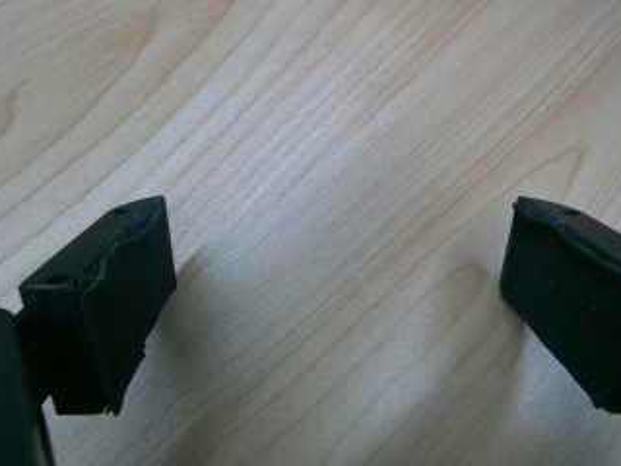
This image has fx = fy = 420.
Pixel x=449, y=233 appears at a camera distance of 11.0 centimetres.
The z-distance from the camera to pixel x=575, y=317 is 7.6 centimetres.
Pixel x=10, y=253 is at a depth of 10.6 centimetres.
Relative to the camera, pixel x=418, y=381 sits at a depth of 9.7 centimetres.
Pixel x=262, y=220 is at a depth of 11.2 centimetres.
Pixel x=99, y=420 appears at a camera distance of 9.3 centimetres.
Along the camera's viewing axis, pixel x=470, y=96 is 12.8 centimetres out.
The 3D distance between pixel x=99, y=420 and pixel x=262, y=220 comes to 6.0 centimetres.
